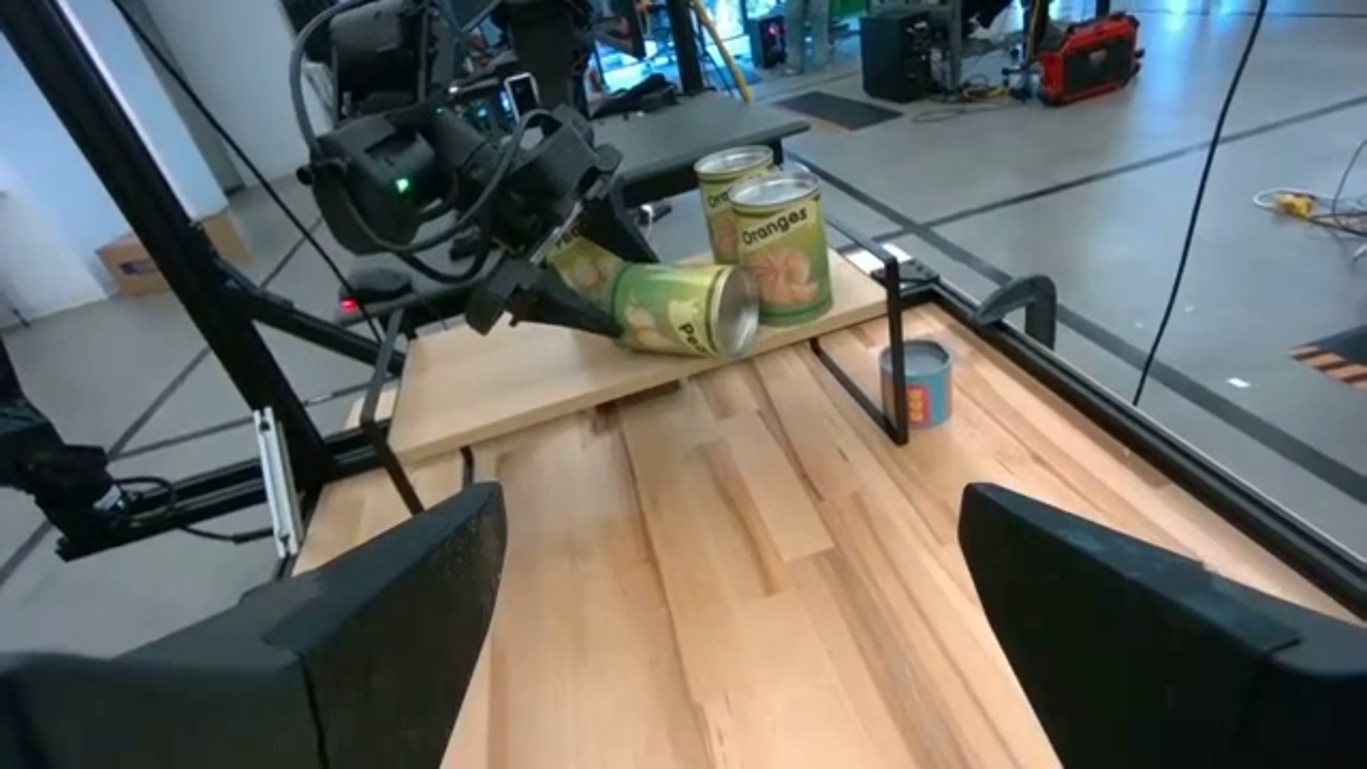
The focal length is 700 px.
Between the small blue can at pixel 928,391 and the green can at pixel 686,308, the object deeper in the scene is the small blue can.
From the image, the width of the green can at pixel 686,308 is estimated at 63 millimeters.
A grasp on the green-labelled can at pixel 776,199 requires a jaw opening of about 64 millimeters.
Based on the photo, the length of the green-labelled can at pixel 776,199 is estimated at 113 millimeters.
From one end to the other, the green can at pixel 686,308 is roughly 107 millimeters.
